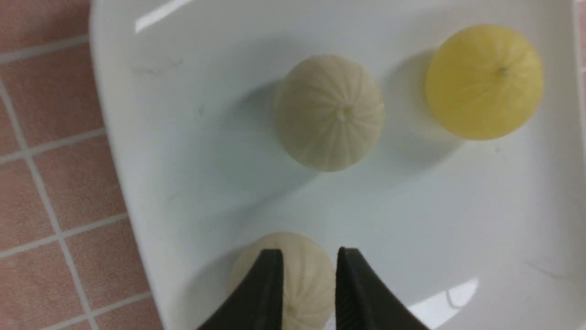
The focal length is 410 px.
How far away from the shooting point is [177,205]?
191 millimetres

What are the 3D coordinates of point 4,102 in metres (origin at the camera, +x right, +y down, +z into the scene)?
(-0.129, -0.030, 0.184)

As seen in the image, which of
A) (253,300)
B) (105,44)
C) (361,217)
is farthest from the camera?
(361,217)

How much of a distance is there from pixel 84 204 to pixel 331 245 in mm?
121

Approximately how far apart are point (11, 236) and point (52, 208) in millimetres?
22

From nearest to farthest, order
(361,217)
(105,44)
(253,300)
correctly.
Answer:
1. (253,300)
2. (105,44)
3. (361,217)

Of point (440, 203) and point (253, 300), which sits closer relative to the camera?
point (253, 300)

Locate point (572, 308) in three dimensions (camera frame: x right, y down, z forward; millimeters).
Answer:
(172, 85, 256)

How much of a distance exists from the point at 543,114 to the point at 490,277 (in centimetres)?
10.1

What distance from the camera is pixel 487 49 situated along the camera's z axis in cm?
18.1

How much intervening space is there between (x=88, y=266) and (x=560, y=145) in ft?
0.892

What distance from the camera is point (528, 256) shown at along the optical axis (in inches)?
9.43

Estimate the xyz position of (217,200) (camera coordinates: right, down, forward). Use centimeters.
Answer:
(-3.7, 1.5, 19.6)

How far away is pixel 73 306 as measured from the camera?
0.198 m

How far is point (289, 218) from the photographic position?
0.205m

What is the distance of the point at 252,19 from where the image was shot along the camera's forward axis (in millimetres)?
193

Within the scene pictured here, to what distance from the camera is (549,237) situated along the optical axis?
24.7 cm

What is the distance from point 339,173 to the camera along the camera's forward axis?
21.1cm

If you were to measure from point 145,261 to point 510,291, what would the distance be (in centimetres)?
20.0

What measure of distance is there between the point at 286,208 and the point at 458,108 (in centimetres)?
9.4

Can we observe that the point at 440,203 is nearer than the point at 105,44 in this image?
No

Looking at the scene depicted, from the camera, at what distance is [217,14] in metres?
0.188
